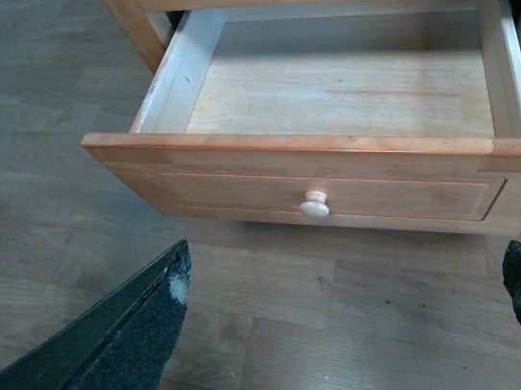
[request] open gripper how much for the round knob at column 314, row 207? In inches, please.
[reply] ~0.8 inches.
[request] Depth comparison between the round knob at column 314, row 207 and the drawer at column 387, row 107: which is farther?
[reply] The drawer.
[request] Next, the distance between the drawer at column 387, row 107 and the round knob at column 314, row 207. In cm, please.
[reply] ~15.9 centimeters.
